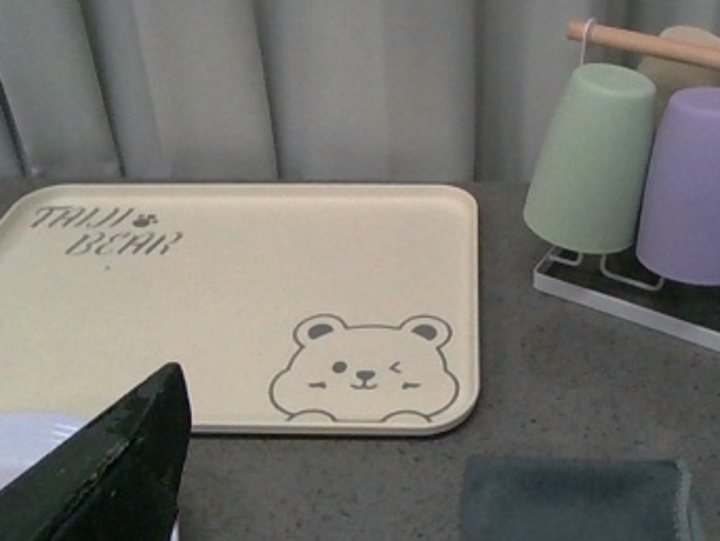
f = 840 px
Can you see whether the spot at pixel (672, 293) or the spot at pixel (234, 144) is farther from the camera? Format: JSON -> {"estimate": "spot at pixel (234, 144)"}
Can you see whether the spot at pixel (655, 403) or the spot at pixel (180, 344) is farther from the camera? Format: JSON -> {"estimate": "spot at pixel (180, 344)"}
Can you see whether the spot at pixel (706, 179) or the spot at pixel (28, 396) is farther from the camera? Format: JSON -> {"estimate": "spot at pixel (28, 396)"}
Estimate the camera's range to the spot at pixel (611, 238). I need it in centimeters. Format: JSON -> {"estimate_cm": 53.6}
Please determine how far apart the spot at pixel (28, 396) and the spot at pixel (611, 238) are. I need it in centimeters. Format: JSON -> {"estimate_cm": 38.3}
